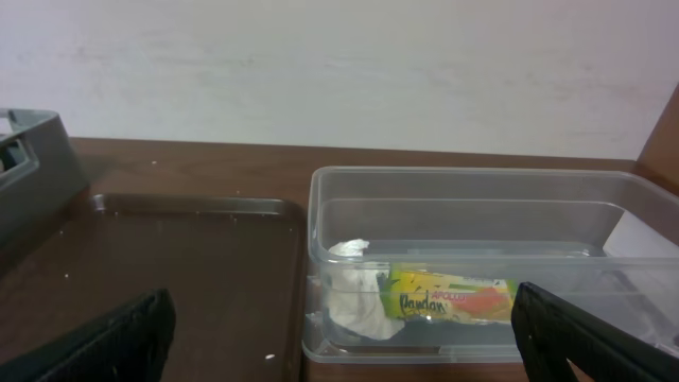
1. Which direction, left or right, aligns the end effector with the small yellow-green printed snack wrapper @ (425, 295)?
right
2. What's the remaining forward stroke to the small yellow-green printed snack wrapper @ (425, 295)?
16.1cm
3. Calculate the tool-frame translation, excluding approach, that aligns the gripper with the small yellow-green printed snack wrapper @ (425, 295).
7.6cm right and 13.5cm down
